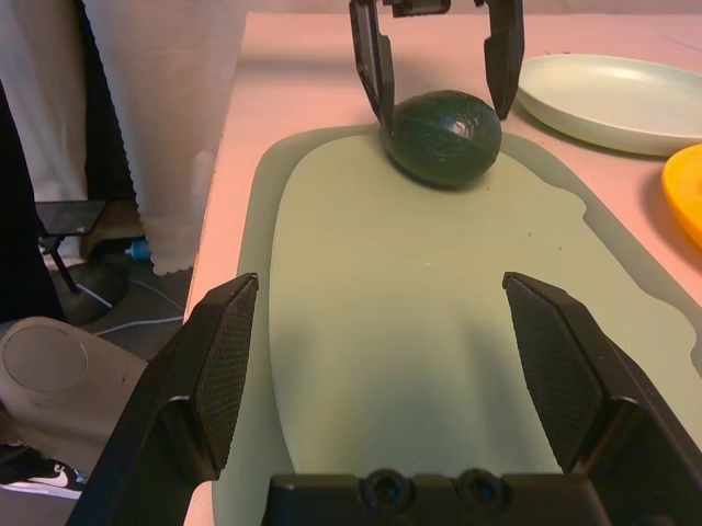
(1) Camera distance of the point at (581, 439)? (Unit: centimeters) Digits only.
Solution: 8.5
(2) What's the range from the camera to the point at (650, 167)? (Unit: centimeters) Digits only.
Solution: 32.8
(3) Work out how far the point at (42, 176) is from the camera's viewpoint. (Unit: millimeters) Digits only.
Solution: 1086
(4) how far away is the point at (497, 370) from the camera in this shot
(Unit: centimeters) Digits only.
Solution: 18.7
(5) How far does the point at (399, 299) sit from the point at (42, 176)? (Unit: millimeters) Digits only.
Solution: 1202
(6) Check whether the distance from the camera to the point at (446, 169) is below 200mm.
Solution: no
